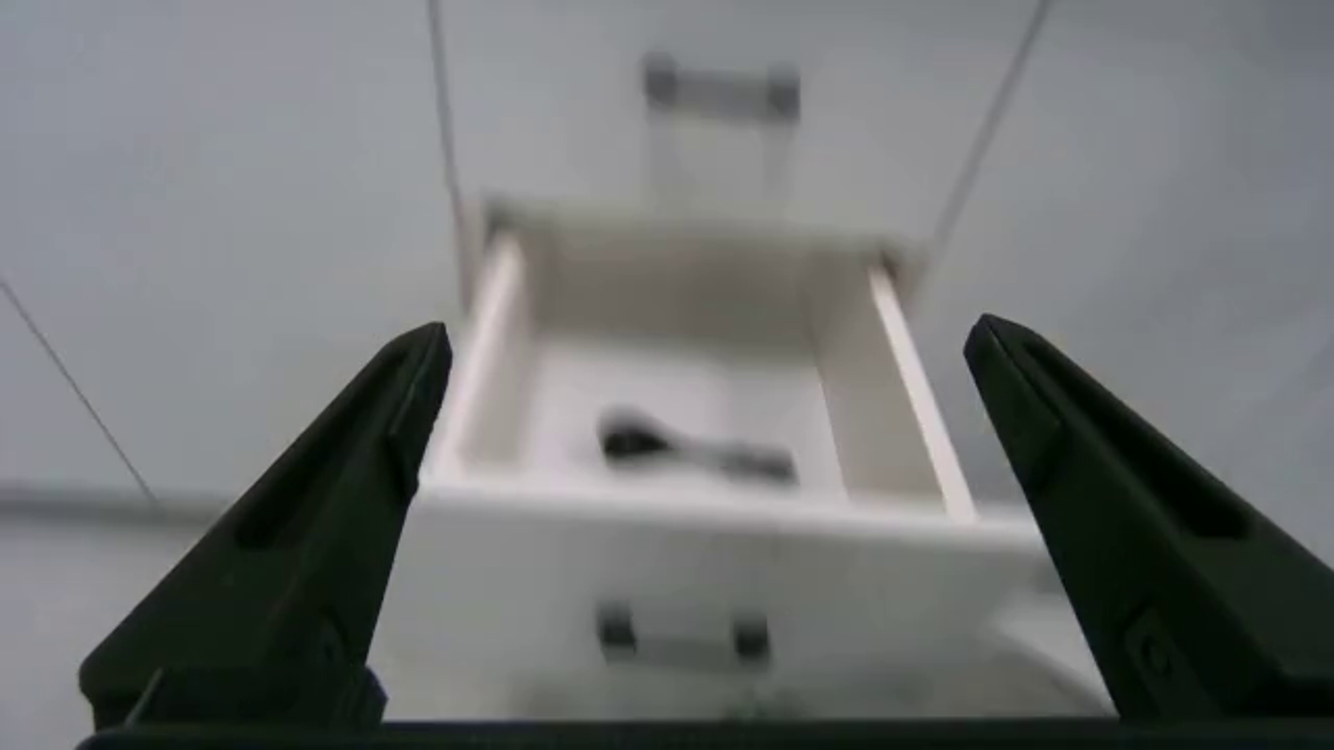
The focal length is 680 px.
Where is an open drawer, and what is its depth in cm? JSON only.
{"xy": [699, 563], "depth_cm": 35.3}
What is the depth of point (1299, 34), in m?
0.437
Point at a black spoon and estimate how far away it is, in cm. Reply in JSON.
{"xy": [688, 451], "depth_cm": 59.6}
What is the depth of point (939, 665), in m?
0.451
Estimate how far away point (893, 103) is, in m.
0.468
